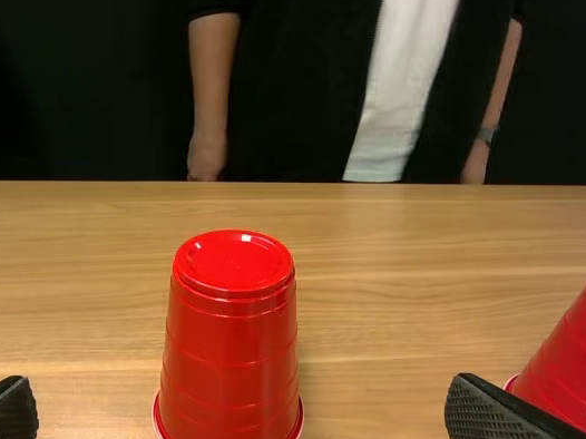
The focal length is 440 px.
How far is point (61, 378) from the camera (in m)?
0.29
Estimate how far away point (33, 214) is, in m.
0.51
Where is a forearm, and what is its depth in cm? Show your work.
Position in the image: (214, 31)
Opposite edges: (214, 15), (214, 134)
Size in the image = 134 - 15 = 119 px
Actual size ≈ 15.9 cm
Distance = focal length × actual size / size in the image = 440 × 15.9 / 119 = 58.8 cm
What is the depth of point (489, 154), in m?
0.72
